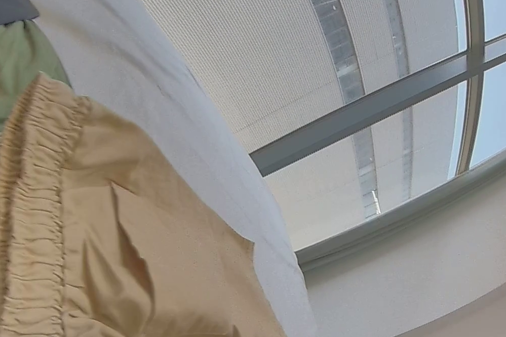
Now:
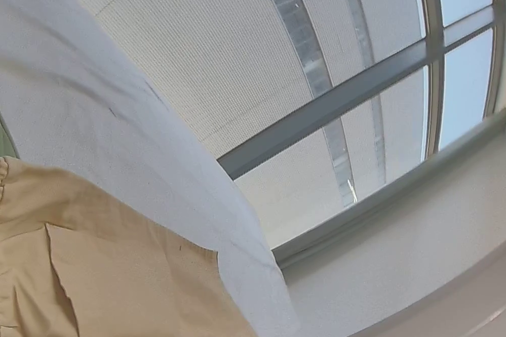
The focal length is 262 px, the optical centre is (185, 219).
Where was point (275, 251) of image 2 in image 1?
[297, 253]
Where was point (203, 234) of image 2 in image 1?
[237, 225]
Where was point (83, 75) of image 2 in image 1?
[132, 51]
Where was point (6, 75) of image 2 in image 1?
[65, 35]
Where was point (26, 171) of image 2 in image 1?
[105, 117]
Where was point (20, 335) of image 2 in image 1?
[87, 297]
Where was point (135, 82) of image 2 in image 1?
[176, 68]
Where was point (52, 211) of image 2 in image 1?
[120, 169]
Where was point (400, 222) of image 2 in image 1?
[421, 237]
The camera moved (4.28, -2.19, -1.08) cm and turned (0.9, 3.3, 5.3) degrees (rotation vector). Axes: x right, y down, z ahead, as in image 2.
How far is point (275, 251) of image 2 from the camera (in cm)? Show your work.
In image 1: (297, 253)
Lens distortion: too large to triangulate
Estimated depth ≈ 203.7 cm
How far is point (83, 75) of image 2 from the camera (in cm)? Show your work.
In image 1: (132, 51)
Lens distortion: too large to triangulate
Estimated depth ≈ 44.9 cm
